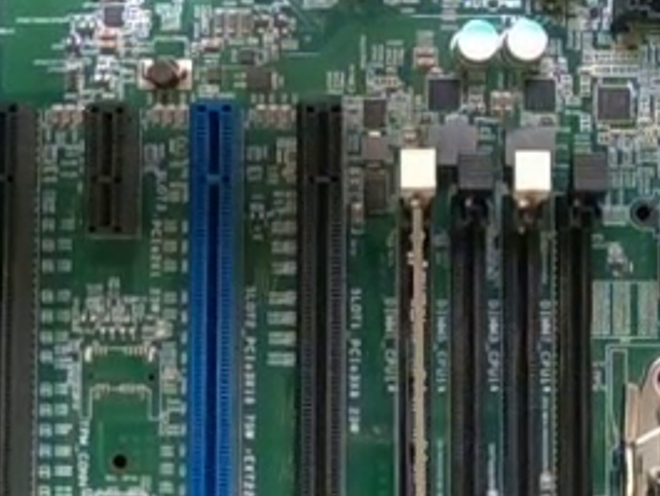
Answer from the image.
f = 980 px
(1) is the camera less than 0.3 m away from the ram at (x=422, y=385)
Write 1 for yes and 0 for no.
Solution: 1
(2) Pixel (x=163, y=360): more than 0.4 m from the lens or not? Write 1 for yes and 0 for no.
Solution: 0
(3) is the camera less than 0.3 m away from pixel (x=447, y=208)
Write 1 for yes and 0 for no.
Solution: 1
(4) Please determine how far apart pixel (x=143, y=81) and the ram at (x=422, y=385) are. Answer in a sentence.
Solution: The distance of pixel (x=143, y=81) from the ram at (x=422, y=385) is about 0.082 m.
